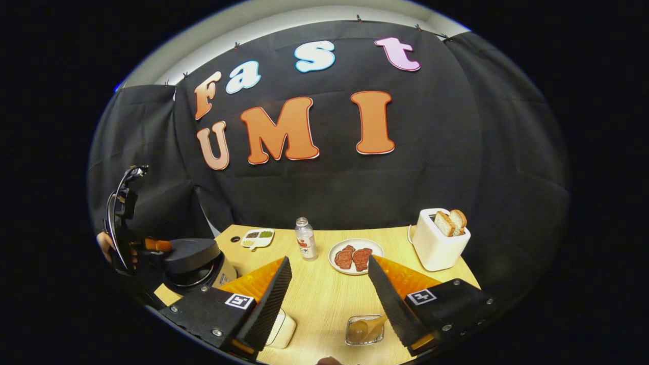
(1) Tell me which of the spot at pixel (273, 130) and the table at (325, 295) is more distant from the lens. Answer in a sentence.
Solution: For the spot at pixel (273, 130) versus the table at (325, 295), the deeper object is the spot at pixel (273, 130).
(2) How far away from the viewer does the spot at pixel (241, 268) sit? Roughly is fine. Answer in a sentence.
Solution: The spot at pixel (241, 268) sits 0.49 m from the camera.
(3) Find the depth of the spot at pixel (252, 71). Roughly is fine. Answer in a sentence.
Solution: The distance from the camera to the spot at pixel (252, 71) is 0.59 m.
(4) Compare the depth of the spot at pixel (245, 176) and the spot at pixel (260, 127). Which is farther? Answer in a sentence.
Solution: In this photo, of the spot at pixel (245, 176) and the spot at pixel (260, 127), the more distant one is the spot at pixel (245, 176).
